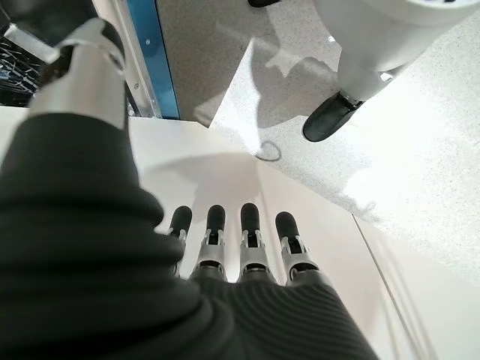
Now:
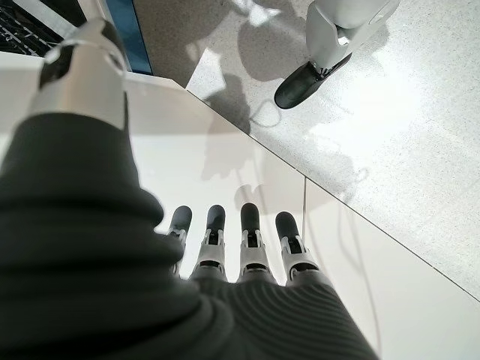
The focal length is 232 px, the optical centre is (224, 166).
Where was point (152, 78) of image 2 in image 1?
[179, 122]
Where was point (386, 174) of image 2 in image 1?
[440, 205]
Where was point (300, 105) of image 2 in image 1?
[331, 136]
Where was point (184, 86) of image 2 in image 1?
[207, 126]
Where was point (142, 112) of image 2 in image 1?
[183, 159]
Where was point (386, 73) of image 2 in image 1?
[422, 99]
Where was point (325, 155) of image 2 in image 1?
[366, 188]
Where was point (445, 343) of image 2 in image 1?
out of view
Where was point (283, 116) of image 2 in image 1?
[314, 149]
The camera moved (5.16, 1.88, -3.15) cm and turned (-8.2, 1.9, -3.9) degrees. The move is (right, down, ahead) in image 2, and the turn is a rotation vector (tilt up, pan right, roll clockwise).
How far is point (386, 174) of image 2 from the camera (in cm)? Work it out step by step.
In image 1: (440, 205)
Lens distortion: too large to triangulate
Depth by eye: about 55.2 cm
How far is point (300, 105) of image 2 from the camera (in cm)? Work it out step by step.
In image 1: (331, 136)
Lens distortion: small
Corrected for the turn = (331, 136) rotated by (8.2, -1.9, 3.9) degrees = (327, 109)
Disparity in x = 327 - 300 = 27 px
Pixels from centre = 327 - 224 = 103 px
Depth = (focal length * move right - pixels from centre * move ahead) / disparity = (232 * 5.16 - 103 * (-3.15)) / 27 = (1197.12 - (-324.45)) / 27 = 1521.57 / 27 = 56.4 cm
